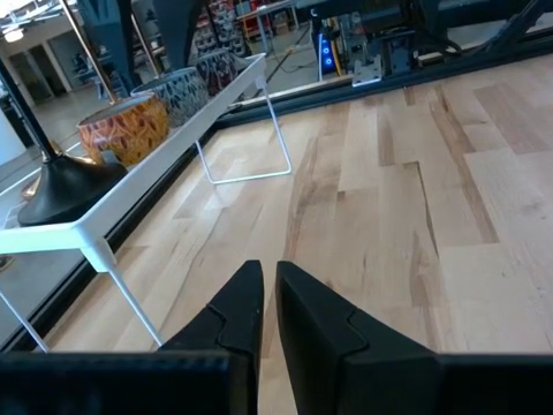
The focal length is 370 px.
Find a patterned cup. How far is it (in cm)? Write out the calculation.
Pixel: (125, 128)
Endpoints: (87, 151), (166, 114)
Apparent size = sqrt((166 - 87)^2 + (151 - 114)^2) = 87 px
Physical size ≈ 6.1 cm
Distance from the camera = focal length * physical size / apparent size = 370 * 6.1 / 87 = 25.9 cm
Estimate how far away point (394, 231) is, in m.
0.34
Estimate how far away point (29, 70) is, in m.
3.94
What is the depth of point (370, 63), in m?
0.71
